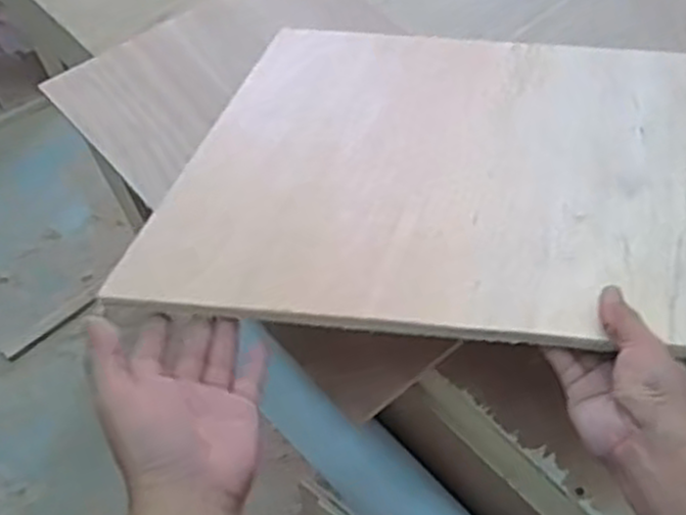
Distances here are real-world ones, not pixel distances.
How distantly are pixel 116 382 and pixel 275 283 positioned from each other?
15.1 cm

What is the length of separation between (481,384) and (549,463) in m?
0.09

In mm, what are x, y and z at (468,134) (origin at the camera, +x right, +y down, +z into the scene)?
(124, -121, 788)

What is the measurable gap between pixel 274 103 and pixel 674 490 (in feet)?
1.83

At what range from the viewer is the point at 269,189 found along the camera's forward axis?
72.8cm

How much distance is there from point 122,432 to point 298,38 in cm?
61.1

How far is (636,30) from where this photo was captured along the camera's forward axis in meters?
0.99

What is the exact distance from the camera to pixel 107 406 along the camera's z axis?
51.0 centimetres

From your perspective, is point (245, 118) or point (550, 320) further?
point (245, 118)

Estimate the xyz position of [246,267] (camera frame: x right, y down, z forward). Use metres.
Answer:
(-0.074, 0.008, 0.652)

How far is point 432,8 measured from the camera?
1037 millimetres

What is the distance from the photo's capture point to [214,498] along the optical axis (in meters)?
0.49

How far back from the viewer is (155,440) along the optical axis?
504 mm

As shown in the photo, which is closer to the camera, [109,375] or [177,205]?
[109,375]

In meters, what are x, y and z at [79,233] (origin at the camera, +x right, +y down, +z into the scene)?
(-0.602, -0.052, 1.978)

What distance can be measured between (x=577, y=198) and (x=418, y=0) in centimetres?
46.7

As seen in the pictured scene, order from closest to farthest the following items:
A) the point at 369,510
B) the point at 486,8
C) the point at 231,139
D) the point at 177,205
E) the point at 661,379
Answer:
the point at 661,379 < the point at 177,205 < the point at 231,139 < the point at 369,510 < the point at 486,8

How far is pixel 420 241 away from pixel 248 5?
0.53m

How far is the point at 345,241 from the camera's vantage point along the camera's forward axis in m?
0.66

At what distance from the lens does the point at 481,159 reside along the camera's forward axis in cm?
74.6

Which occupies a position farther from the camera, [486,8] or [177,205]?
[486,8]

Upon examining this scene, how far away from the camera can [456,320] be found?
574 millimetres

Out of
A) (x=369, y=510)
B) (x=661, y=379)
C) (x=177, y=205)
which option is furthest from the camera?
(x=369, y=510)
